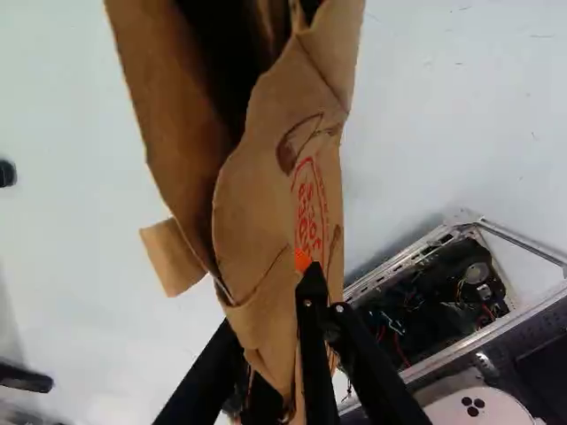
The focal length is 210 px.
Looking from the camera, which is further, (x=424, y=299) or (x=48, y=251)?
(x=48, y=251)

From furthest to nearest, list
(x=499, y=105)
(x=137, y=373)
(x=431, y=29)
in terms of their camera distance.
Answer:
(x=137, y=373)
(x=499, y=105)
(x=431, y=29)

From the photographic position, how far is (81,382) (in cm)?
80.3

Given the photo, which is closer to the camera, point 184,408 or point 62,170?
point 184,408

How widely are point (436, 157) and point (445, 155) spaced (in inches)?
0.87

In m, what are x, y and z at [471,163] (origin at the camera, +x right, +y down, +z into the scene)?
(0.457, -0.145, 0.524)

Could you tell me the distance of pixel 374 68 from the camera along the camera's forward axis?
17.94 inches

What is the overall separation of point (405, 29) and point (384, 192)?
34.8 cm

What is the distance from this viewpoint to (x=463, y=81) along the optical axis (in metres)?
0.462

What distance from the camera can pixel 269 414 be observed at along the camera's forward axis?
0.264 feet

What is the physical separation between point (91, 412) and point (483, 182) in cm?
168.3

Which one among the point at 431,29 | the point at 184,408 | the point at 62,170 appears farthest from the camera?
the point at 62,170

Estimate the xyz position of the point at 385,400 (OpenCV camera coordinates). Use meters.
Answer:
(0.037, 0.070, 0.081)

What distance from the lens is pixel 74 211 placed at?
0.565m

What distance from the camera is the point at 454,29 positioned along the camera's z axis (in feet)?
1.409

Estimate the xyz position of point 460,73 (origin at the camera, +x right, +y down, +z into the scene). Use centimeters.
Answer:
(37.8, -32.8, 45.8)

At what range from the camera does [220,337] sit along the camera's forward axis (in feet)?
0.353

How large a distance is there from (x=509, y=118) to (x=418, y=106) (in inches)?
9.12

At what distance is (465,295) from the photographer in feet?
1.562

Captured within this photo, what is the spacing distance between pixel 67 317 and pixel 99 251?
0.319 m

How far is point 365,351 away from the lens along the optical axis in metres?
0.100

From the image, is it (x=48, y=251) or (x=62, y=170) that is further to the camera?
(x=48, y=251)

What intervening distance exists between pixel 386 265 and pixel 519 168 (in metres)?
0.424
